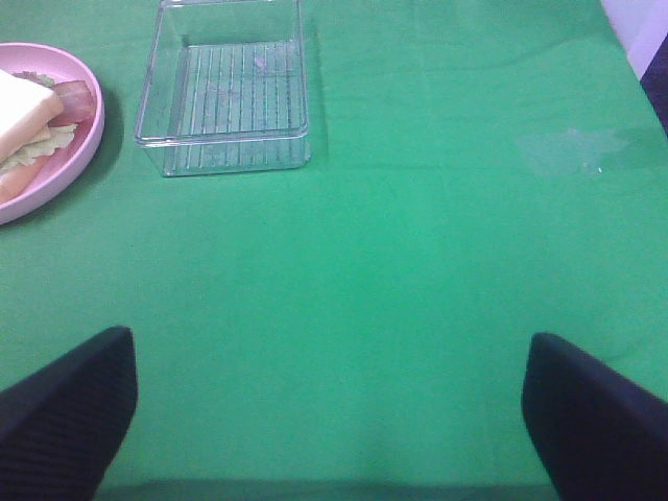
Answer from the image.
What's the z-distance of pixel column 463, row 434 from the camera (m)? Answer: 0.312 m.
What's the z-distance of pixel column 350, row 187 from the camera (m)? Answer: 0.419 m.
What's the z-distance of pixel column 453, row 419 from the camera (m)? Answer: 0.317 m.
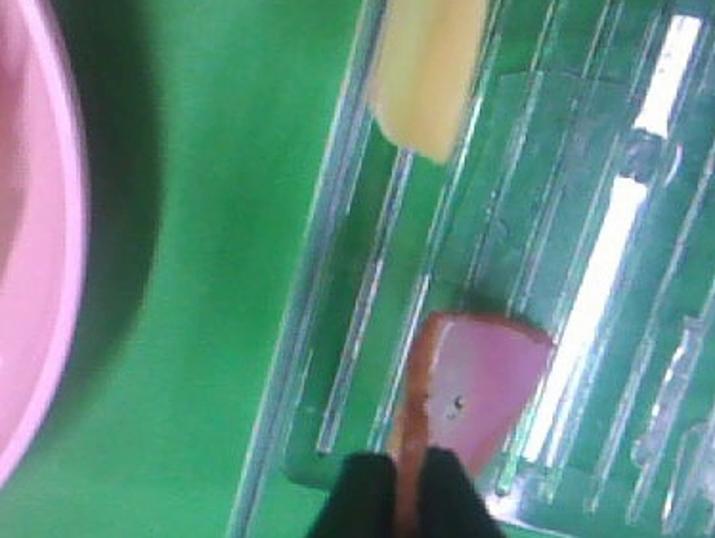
What's the z-distance of pixel column 450, row 420 from the camera (m)? Answer: 0.212 m.
What's the z-distance of pixel column 195, row 136 from the camera (m)? Answer: 0.201 m.
What's the z-distance of pixel column 56, row 217 from the camera (m)? Answer: 0.180 m.
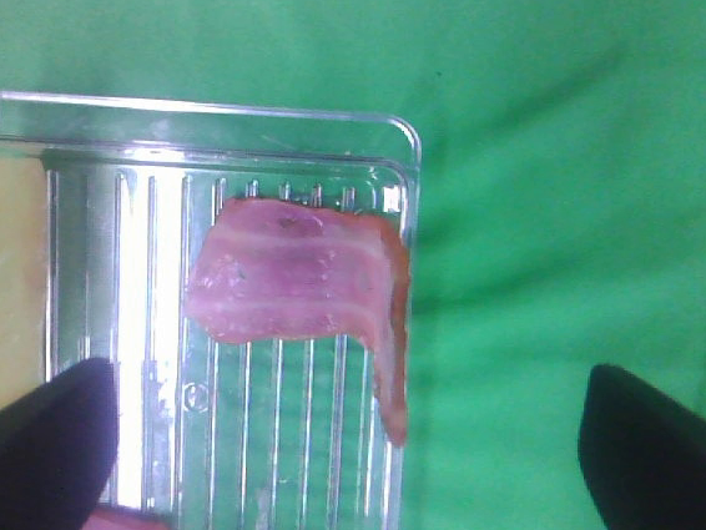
What's the z-distance of pixel column 112, row 357 from the camera (m)? Answer: 0.220 m.
What's the z-distance of pixel column 13, row 429 from the camera (m)? Answer: 0.089 m.
What's the z-distance of pixel column 112, row 439 from the camera (m)? Answer: 0.119 m.
